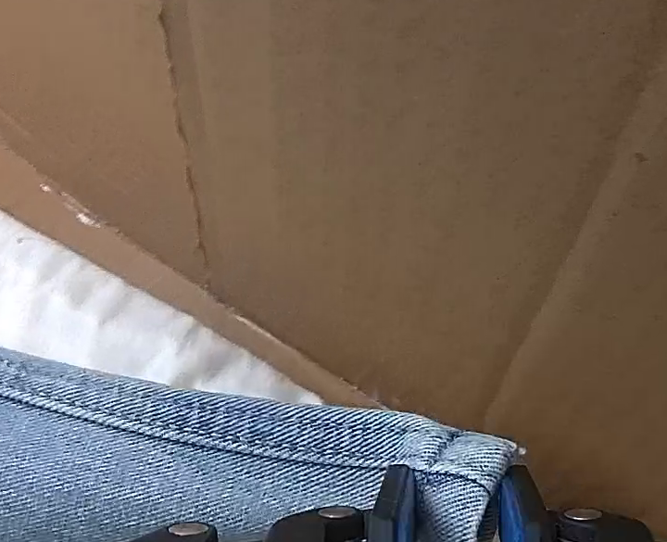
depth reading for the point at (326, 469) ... 15.2 centimetres
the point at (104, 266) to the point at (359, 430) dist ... 13.3 centimetres
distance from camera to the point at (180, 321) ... 22.8 centimetres
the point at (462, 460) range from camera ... 14.1 centimetres
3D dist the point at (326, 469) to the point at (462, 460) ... 3.2 centimetres
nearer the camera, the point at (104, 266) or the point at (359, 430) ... The point at (359, 430)
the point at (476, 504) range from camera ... 13.4 centimetres
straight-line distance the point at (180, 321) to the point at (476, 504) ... 12.8 centimetres
